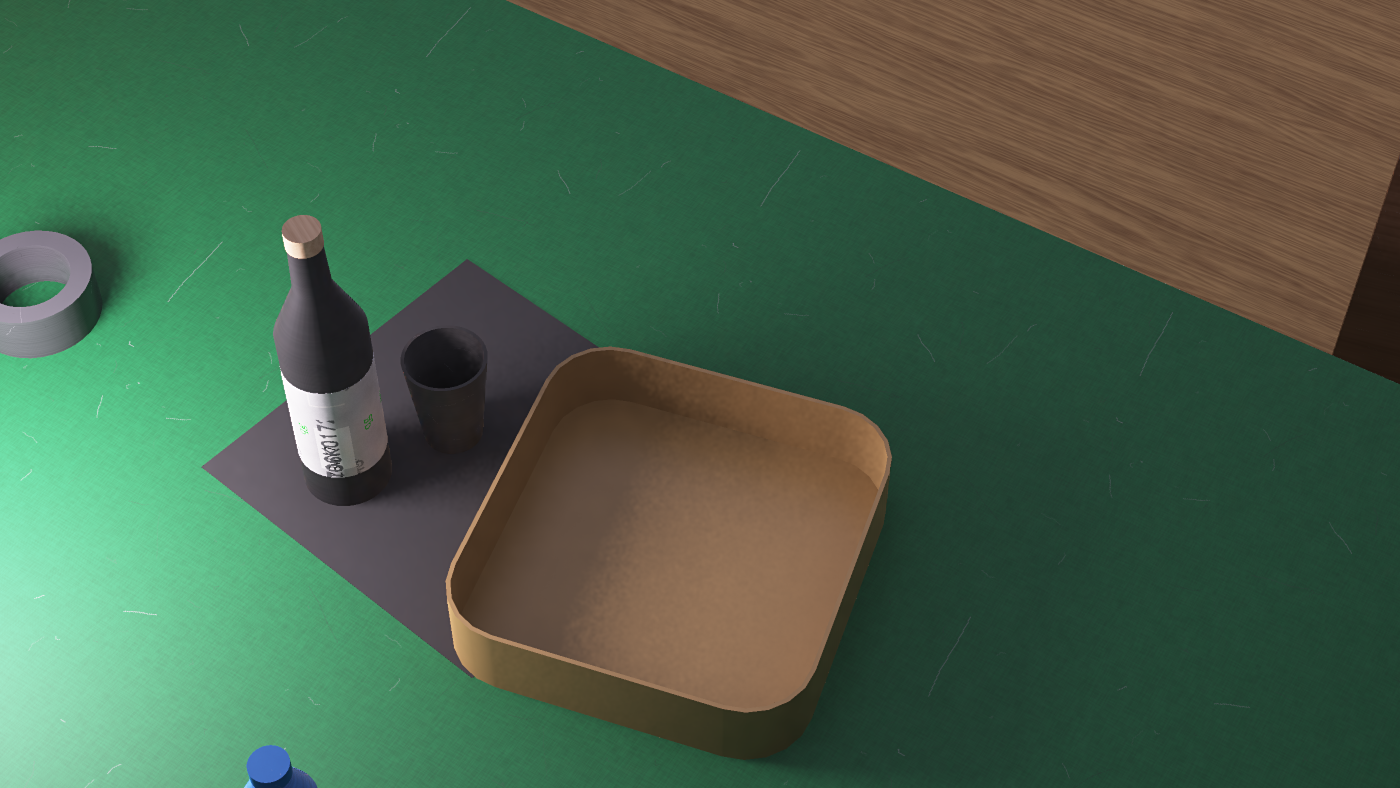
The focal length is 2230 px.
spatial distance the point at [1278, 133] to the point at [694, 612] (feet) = 5.4
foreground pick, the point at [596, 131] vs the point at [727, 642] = point at [727, 642]
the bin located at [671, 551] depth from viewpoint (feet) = 6.2
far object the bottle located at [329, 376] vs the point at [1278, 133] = point at [1278, 133]
